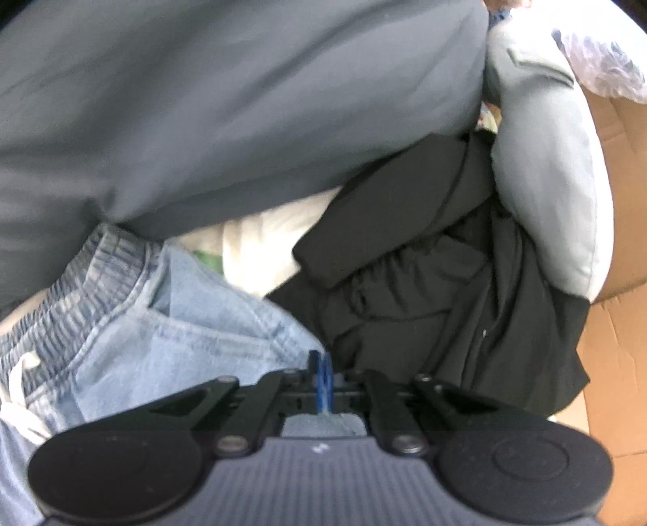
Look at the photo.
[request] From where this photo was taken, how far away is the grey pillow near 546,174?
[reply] Looks like 13.9 cm.
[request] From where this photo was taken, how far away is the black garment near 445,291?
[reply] Looks like 18.2 cm.
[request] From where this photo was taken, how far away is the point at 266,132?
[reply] Looks like 13.3 cm.
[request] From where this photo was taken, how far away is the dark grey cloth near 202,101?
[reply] Looks like 11.0 cm.
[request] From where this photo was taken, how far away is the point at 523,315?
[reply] Looks like 16.9 cm.
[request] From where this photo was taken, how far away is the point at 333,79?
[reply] Looks like 12.0 cm.
